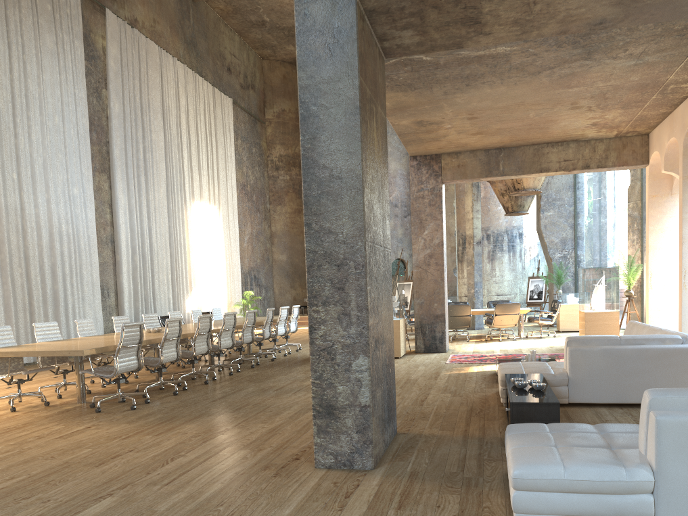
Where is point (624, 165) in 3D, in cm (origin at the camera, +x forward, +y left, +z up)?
(1100, -504, 164)

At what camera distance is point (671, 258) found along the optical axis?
10.8 metres

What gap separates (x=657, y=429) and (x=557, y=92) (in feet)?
21.3

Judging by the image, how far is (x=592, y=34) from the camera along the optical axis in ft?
21.5

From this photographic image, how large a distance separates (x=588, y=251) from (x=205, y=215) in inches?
1606

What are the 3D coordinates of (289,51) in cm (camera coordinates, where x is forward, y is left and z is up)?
(2676, 234, 870)

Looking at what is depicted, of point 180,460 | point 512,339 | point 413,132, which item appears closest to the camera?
point 180,460

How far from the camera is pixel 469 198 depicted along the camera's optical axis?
57.9 ft

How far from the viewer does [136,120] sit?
55.4 ft

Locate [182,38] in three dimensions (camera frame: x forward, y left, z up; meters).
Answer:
(20.28, 5.21, 7.00)

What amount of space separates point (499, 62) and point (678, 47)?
1947 mm

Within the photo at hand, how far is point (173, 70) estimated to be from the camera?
63.1ft

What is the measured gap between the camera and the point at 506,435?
12.1ft

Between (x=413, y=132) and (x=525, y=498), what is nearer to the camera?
(x=525, y=498)

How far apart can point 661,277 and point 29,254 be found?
487 inches

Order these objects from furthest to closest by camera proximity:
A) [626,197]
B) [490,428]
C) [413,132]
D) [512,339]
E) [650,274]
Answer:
[626,197] → [512,339] → [650,274] → [413,132] → [490,428]

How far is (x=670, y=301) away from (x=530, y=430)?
8.53 meters

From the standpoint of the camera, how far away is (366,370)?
415 cm

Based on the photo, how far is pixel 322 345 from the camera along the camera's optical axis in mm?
4239

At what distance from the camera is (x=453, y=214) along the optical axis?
18.6 m

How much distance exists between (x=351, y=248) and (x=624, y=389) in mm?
3520

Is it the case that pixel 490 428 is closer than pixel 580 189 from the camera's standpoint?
Yes

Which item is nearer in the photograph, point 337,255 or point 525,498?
point 525,498
